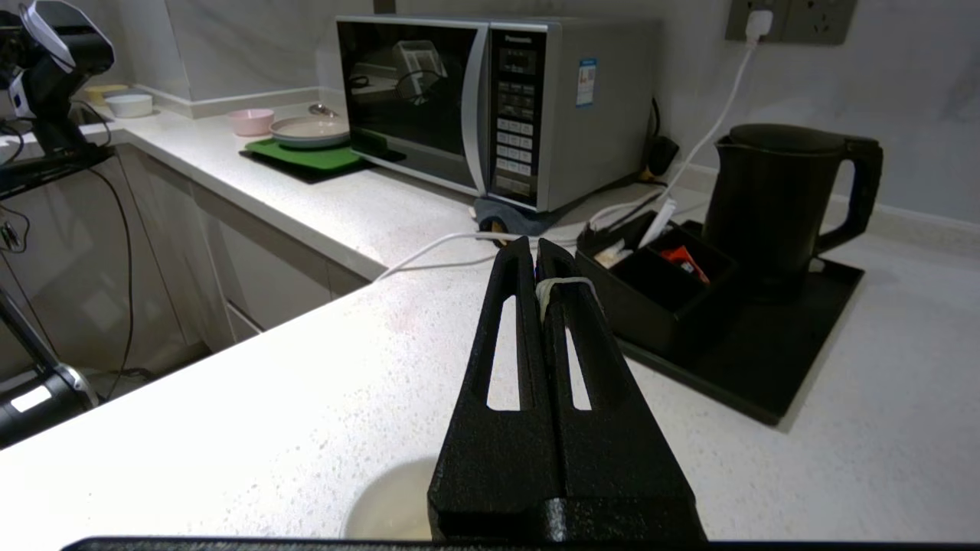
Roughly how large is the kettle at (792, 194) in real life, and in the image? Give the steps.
True size ~ 19.7 cm
Edges: (777, 299), (802, 128)
Size in pixels = sqrt((802 - 777)**2 + (299 - 128)**2) = 173 px
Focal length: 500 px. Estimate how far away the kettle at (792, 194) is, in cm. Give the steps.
Depth = focal length * true size / size in pixels = 500 * 19.7 / 173 = 56.9 cm
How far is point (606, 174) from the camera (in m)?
0.861
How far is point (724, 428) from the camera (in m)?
0.429
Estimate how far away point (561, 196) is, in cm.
77.4
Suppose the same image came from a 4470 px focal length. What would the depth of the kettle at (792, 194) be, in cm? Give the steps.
Depth = focal length * true size / size in pixels = 4470 * 19.7 / 173 = 509.0 cm
